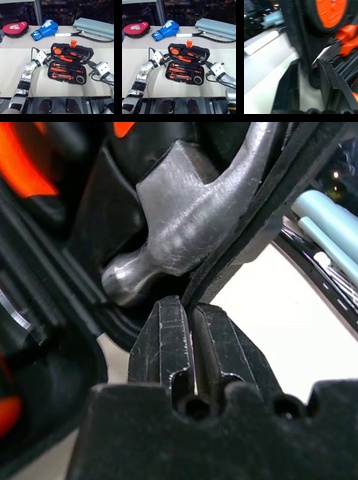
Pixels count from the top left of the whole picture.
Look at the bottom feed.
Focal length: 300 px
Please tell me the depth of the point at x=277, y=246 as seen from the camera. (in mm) about 415 millimetres
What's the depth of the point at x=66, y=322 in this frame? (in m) about 0.145 metres
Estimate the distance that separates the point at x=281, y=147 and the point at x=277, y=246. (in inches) about 13.6 inches
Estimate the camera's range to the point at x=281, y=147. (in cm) about 8.6 centimetres
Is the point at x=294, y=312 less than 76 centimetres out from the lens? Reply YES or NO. YES
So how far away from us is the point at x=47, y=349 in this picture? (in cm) about 13.9 centimetres
